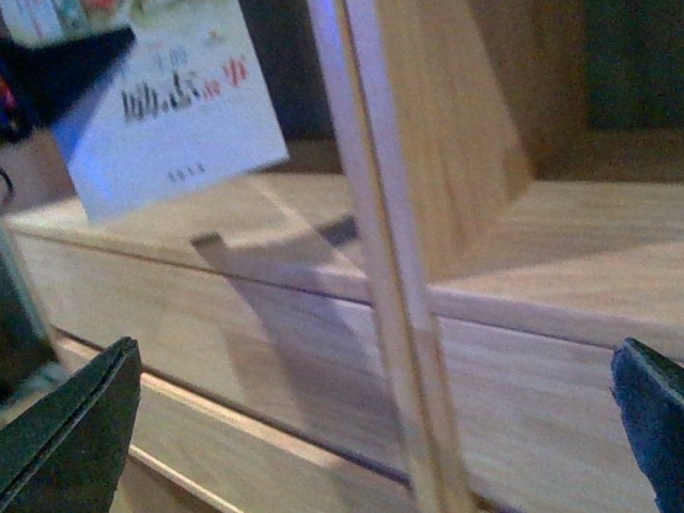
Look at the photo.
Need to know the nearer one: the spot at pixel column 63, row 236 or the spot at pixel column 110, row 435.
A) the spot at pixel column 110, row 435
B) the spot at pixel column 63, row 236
A)
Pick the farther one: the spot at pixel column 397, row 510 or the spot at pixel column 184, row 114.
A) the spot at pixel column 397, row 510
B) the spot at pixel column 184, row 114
A)
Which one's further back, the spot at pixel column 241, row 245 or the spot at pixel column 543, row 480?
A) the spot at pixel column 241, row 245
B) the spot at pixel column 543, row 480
A)
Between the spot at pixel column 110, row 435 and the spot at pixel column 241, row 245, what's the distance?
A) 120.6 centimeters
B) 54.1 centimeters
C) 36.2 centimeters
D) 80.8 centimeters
C)
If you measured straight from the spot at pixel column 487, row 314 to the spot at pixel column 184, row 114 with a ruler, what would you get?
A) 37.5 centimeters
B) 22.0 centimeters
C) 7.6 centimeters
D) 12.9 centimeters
B)
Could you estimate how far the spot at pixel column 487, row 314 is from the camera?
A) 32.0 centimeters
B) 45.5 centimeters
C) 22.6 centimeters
A)
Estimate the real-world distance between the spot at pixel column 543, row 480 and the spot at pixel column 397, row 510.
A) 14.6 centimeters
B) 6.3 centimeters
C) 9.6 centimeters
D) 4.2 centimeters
A)
